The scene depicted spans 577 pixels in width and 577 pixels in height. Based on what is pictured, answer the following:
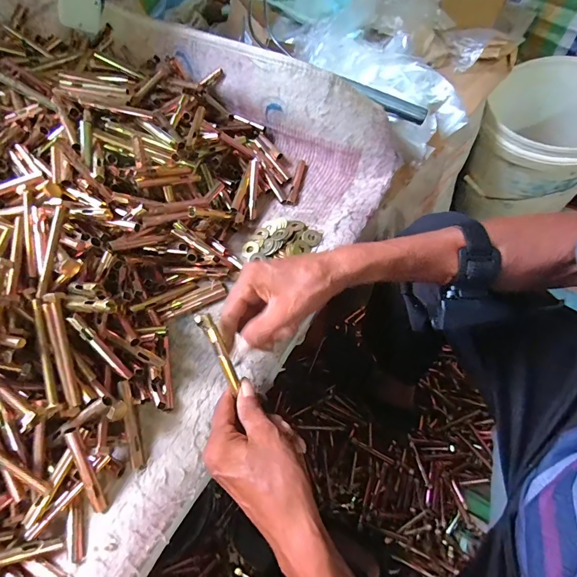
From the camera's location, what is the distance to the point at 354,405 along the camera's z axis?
30.84 inches

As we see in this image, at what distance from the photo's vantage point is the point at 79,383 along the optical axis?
0.325 m

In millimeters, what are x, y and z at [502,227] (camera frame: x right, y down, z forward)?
(201, -57, 328)

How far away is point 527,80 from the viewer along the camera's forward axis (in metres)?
0.907

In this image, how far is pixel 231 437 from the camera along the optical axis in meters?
0.289

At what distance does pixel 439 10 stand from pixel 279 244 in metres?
0.662

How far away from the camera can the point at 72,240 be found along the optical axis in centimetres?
35.6

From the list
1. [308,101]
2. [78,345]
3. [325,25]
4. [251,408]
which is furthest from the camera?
[325,25]

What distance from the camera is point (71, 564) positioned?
1.002 feet

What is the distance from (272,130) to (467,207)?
0.800 m

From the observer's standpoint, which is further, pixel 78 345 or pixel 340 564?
pixel 78 345

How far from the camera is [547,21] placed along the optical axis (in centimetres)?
94.8

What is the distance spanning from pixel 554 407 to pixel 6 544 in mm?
568

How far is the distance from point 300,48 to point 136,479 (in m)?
0.695

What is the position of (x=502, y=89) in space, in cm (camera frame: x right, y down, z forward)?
(57.4, -53.3, 93.5)

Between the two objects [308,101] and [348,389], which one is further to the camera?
[348,389]

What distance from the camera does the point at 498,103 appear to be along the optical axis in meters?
0.967

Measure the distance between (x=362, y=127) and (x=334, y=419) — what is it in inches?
22.35

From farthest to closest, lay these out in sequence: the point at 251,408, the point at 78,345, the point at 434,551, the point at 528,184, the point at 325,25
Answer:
the point at 528,184 > the point at 434,551 > the point at 325,25 > the point at 78,345 > the point at 251,408

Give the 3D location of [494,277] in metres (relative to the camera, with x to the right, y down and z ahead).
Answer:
(0.194, -0.011, 0.329)

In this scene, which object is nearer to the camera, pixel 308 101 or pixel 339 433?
pixel 308 101

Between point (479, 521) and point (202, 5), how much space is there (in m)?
1.228

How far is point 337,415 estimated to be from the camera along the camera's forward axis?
0.756m
